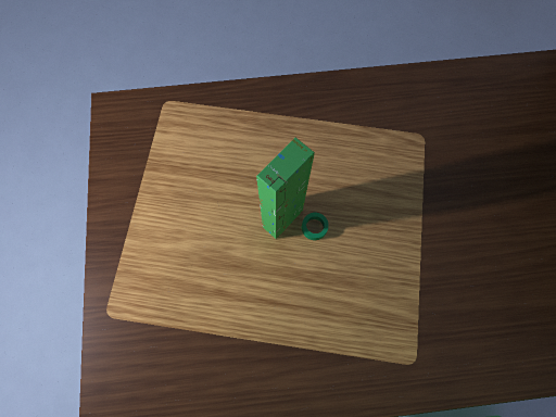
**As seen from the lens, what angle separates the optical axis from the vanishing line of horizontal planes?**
72 deg.

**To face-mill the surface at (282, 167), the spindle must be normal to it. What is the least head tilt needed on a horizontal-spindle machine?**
90 deg.

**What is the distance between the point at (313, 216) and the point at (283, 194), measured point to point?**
19.4 centimeters.

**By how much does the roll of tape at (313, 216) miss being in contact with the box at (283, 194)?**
1.4 centimeters.

